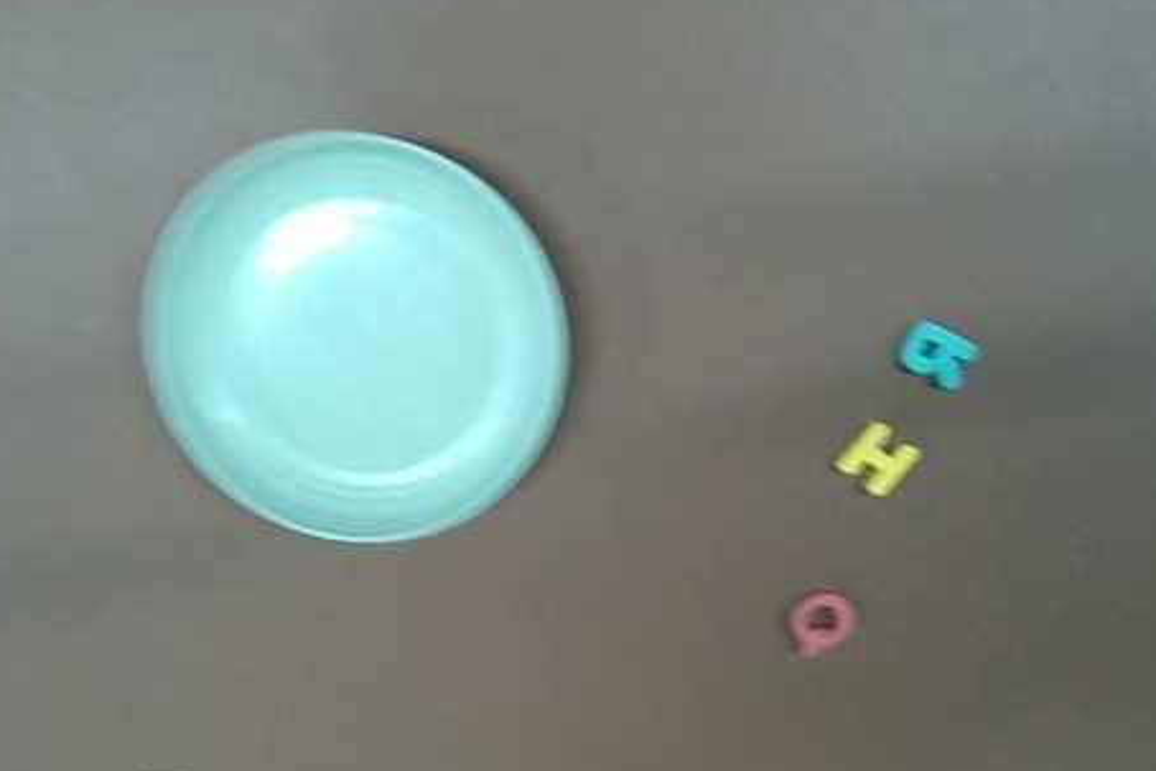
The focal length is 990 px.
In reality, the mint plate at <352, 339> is 20.5 centimeters wide.
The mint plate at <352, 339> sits 49.3 centimeters from the camera.
